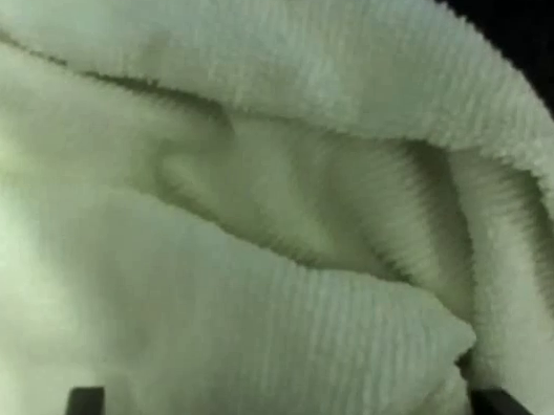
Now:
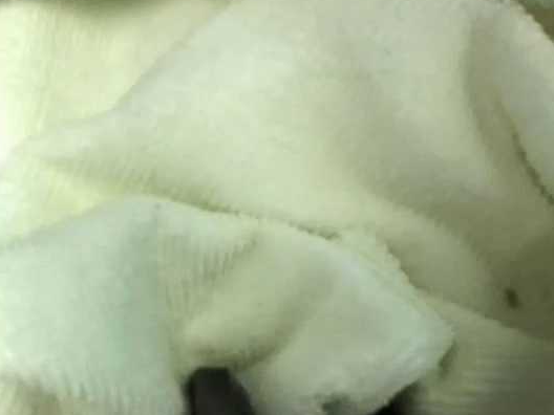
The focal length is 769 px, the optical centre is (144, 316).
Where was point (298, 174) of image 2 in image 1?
out of view
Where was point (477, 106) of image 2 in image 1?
out of view
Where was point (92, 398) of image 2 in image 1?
out of view
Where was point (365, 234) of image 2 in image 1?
out of view
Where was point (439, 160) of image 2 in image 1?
out of view
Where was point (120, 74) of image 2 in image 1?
out of view
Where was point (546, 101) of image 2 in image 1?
out of view
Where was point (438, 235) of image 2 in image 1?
out of view
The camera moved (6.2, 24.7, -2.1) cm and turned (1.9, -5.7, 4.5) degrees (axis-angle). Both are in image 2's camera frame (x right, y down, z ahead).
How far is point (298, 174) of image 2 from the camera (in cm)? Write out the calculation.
In image 1: out of view, so can't triangulate
Estimated depth ≈ 15.2 cm
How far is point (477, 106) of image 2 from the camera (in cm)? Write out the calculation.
In image 1: out of view, so can't triangulate
Estimated depth ≈ 14.8 cm
